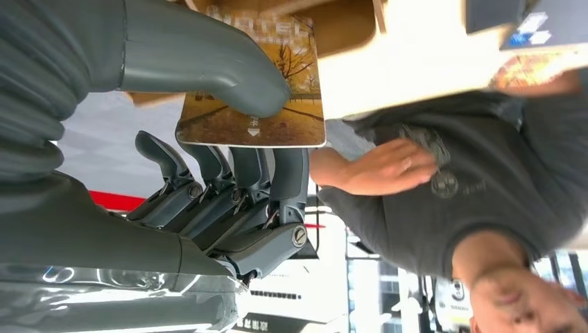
Prompt: How much distance separates the camera from the spot at <515, 226>? (in m) A rough figure will do. Digits only.
Response: 0.56

Prompt: How much distance separates the camera from the spot at <564, 230>? (in m) A rough figure will do. Digits only.
Response: 0.55

Prompt: Tell me the distance between the spot at <564, 230> and the spot at <515, 226>. (in m) A rough figure will do. Digits only.
Response: 0.08

